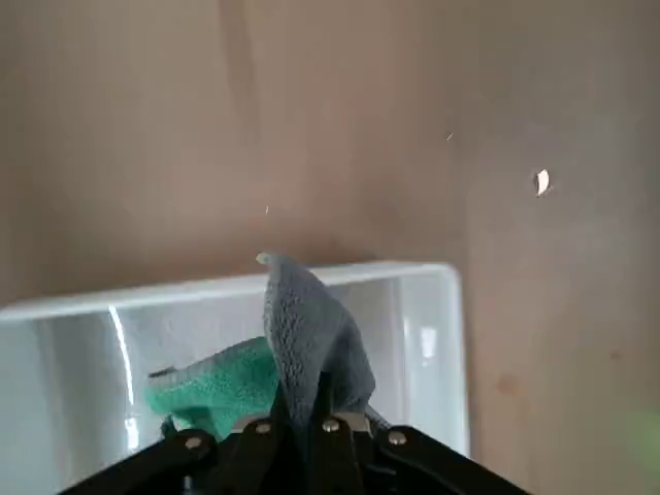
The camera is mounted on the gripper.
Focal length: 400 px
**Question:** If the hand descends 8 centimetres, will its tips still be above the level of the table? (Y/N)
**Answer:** Y

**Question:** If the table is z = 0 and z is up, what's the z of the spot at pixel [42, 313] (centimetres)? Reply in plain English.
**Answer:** Its height is 1.7 centimetres.

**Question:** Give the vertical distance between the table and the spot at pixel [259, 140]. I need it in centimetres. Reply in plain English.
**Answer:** Its height is 0.0 centimetres.

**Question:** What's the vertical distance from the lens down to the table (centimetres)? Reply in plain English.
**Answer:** The camera is at 34.0 centimetres.

